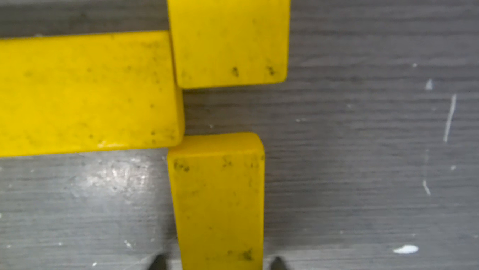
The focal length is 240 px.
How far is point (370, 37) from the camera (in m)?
0.072
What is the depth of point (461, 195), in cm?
9.3
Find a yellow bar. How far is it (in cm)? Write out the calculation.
Location: (78, 93)
Endpoints: (34, 38), (41, 153)
Size in the image = √((41 - 34)² + (153 - 38)²) = 115 px
Real size ≈ 2.8 cm
Depth = focal length · real size / size in the image = 240 · 2.8 / 115 = 5.8 cm
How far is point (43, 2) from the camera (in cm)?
6.6
